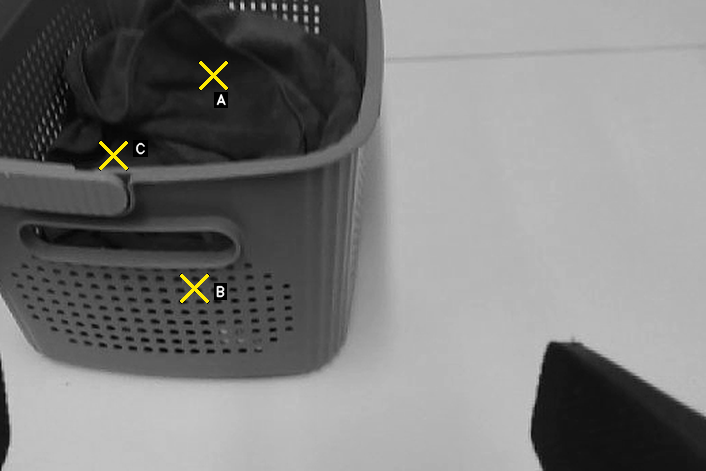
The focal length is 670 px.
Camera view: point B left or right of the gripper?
Left
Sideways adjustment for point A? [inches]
1.6 inches to the left
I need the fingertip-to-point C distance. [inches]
17.2 inches
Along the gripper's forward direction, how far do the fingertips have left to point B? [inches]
9.5 inches
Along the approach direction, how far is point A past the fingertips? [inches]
17.1 inches
